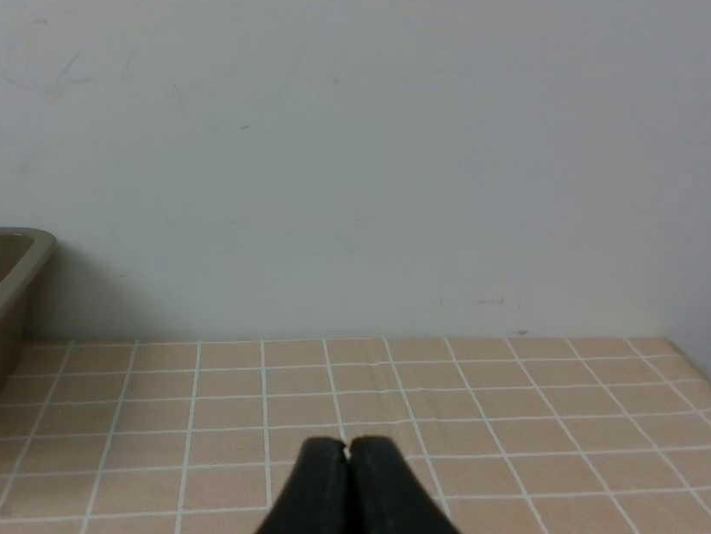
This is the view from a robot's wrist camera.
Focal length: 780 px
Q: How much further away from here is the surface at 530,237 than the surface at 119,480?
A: ~17.3 centimetres
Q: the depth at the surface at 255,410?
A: ~51.7 centimetres
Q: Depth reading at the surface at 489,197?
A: ~59.7 centimetres
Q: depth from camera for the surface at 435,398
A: ~54.2 centimetres
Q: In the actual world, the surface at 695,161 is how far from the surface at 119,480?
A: ~46.5 centimetres
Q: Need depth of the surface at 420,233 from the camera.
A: ~60.2 centimetres
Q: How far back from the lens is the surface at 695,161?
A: ~60.0 centimetres
